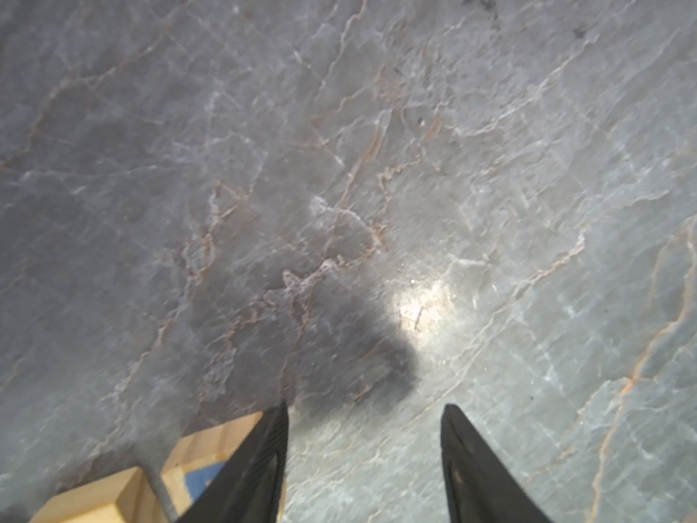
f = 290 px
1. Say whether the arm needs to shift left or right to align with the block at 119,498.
Left.
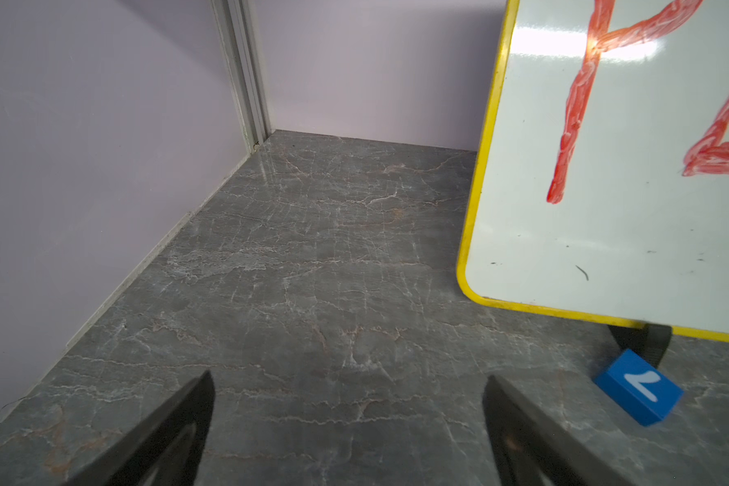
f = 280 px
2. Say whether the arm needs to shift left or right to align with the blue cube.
Right.
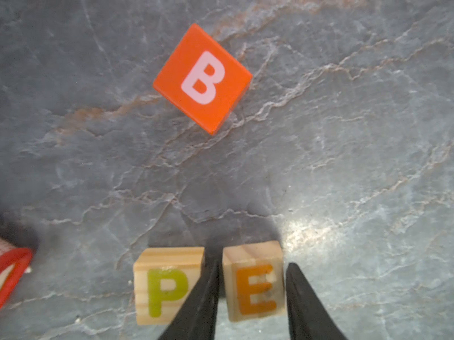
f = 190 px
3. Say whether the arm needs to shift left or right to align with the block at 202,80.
Left.
